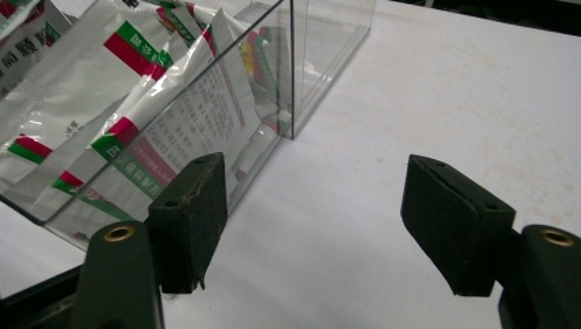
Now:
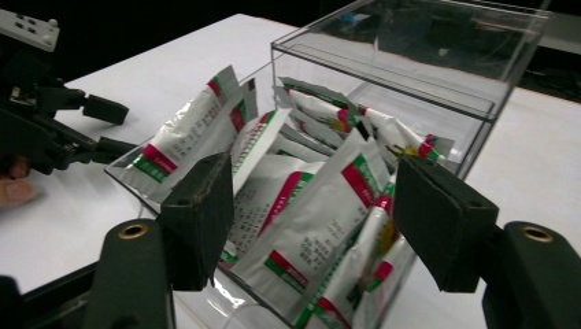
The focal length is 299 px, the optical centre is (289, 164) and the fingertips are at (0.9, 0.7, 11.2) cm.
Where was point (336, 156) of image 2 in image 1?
[87, 23]
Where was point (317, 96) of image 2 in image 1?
out of view
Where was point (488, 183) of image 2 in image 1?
[357, 86]
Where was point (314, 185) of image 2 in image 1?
[63, 58]
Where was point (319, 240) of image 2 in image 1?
[95, 124]
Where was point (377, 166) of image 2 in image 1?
[165, 41]
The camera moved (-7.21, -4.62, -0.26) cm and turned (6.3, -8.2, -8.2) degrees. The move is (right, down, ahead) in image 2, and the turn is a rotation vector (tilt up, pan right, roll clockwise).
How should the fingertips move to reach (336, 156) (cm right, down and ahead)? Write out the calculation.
In image 1: (87, 23)
Lens distortion: small
Without the rotation = (87, 23) rotated by (-6.3, 8.2, 8.2) degrees = (168, 49)
Disparity in x = 168 - 336 = -168 px
Pixels from centre = 168 - 289 = -121 px
Depth = (focal length * move right - pixels from centre * move ahead) / disparity = (299 * (-7.21) - (-121) * (-0.26)) / (-168) = (-2155.79 - 31.46) / (-168) = -2187.25 / (-168) = 13.0 cm
Right of the camera = (x - centre x) * depth / focal length = (336 - 289) * 13.0 / 299 = 2.0 cm
Down from the camera = (y - centre y) * depth / focal length = (156 - 164) * 13.0 / 299 = -0.3 cm
From the fingertips = (right, down, depth) - fingertips = (2.0, -0.3, 13.0) - (0.9, 0.7, 11.2) = (1.1, -1.0, 1.8) cm
Between the fingers? no
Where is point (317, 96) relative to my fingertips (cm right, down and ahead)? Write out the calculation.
In image 1: out of view, so can't triangulate
Estimated depth ≈ 21.2 cm
Right of the camera = (x - centre x) * depth / focal length = (317 - 289) * 21.2 / 299 = 2.0 cm
Down from the camera = (y - centre y) * depth / focal length = (96 - 164) * 21.2 / 299 = -4.8 cm
From the fingertips = (right, down, depth) - fingertips = (2.0, -4.8, 21.2) - (0.9, 0.7, 11.2) = (1.1, -5.5, 10.0) cm
Between the fingers? no
